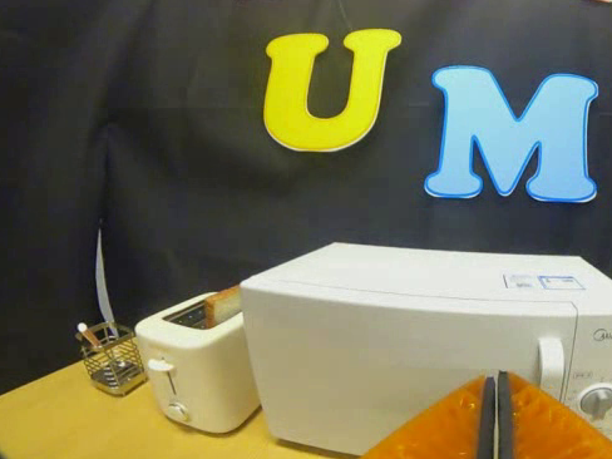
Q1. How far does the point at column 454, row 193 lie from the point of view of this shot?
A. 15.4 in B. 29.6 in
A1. B

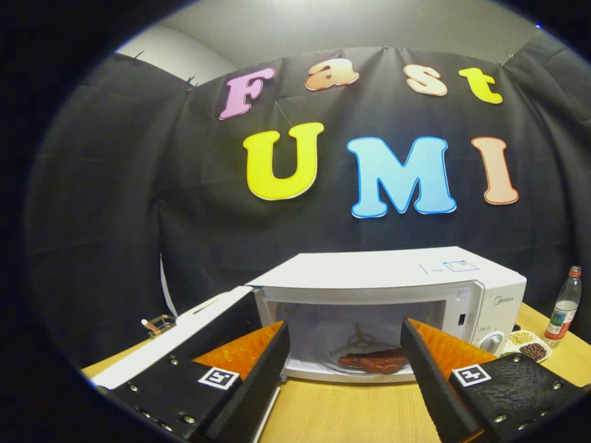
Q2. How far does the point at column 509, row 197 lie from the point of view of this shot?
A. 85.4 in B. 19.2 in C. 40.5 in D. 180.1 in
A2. B

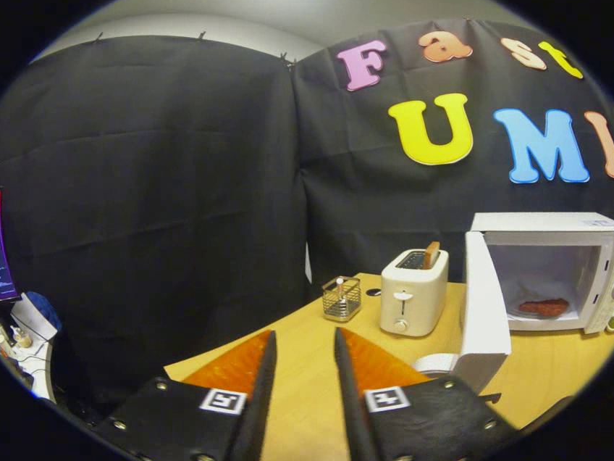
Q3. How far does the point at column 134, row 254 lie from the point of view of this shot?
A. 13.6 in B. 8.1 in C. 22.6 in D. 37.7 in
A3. C

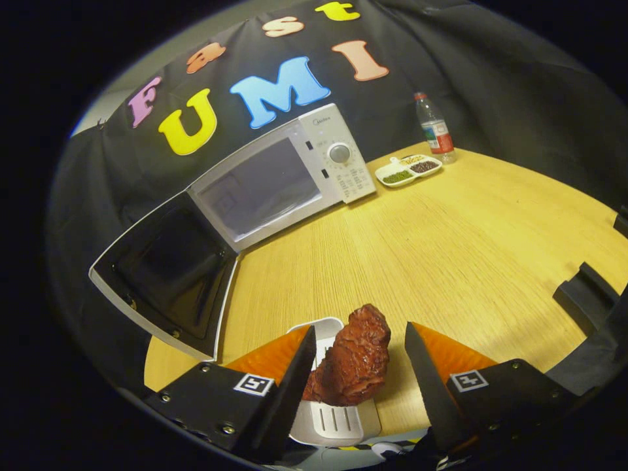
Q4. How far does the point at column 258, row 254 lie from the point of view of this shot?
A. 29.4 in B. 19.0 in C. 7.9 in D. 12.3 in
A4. B

